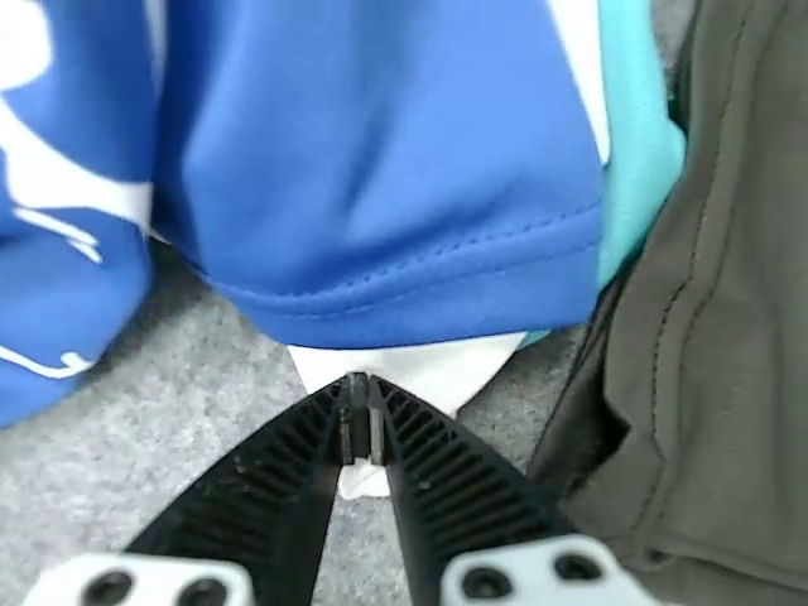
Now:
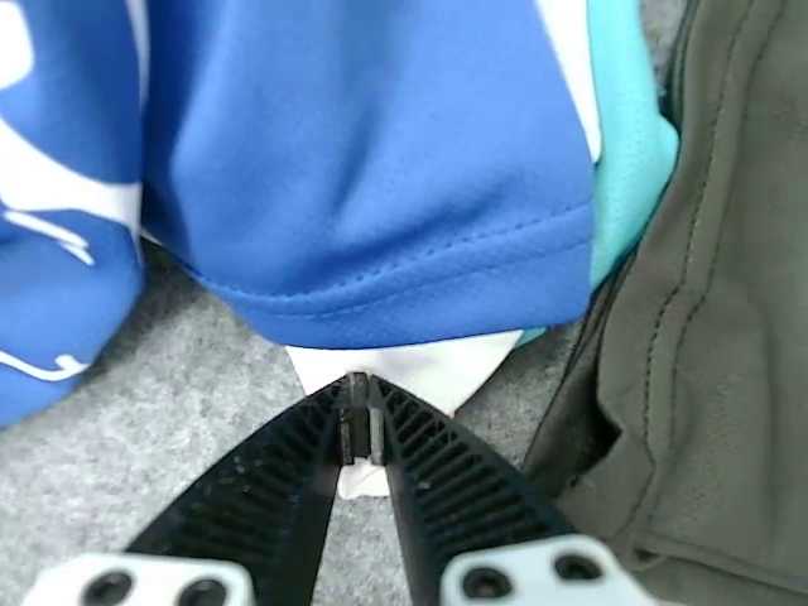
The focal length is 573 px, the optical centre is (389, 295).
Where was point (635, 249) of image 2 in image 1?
[642, 247]
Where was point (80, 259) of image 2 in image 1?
[87, 257]
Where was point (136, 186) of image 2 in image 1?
[147, 185]
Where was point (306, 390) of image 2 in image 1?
[307, 390]
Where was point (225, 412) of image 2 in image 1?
[229, 411]
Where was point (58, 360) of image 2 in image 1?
[64, 357]
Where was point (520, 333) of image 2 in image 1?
[524, 335]
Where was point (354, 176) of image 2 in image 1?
[363, 177]
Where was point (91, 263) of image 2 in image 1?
[99, 261]
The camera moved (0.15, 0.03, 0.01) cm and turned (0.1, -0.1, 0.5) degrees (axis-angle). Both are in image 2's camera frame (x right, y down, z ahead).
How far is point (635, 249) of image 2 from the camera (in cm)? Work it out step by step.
Match in image 1: (642, 247)
Lens distortion: small
With the camera's turn undone = (642, 247) rotated by (-0.1, 0.1, -0.5) degrees = (643, 246)
Shift in x = 643 - 635 = 8 px, too small to triangulate
Estimated depth ≈ 10.9 cm
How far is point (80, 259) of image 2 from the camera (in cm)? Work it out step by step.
Match in image 1: (87, 257)
Lens distortion: small
With the camera's turn undone = (87, 257) rotated by (-0.1, 0.1, -0.5) degrees = (88, 261)
Shift in x = 88 - 80 = 8 px, too small to triangulate
Estimated depth ≈ 9.5 cm
